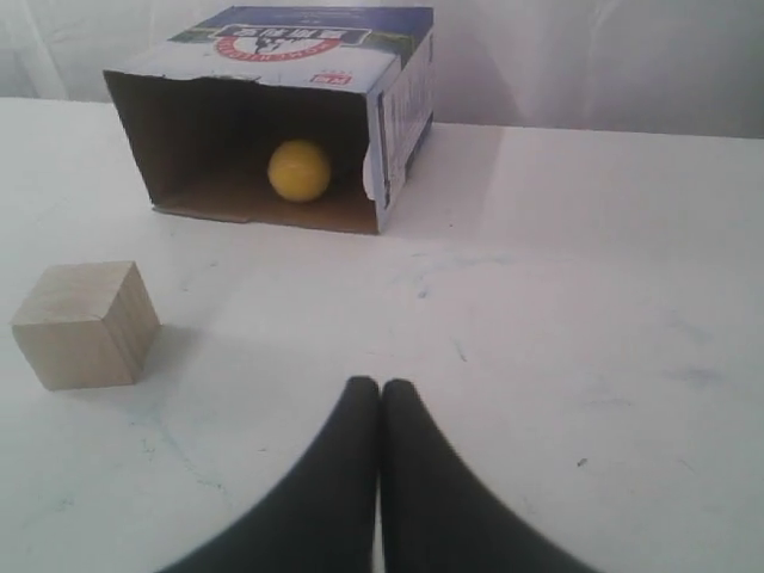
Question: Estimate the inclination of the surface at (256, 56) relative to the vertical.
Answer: ~89 degrees

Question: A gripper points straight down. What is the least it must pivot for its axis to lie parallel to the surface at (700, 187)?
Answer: ~90 degrees

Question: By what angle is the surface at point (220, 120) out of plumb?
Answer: ~2 degrees

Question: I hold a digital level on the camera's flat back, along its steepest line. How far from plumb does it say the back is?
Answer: ~39 degrees

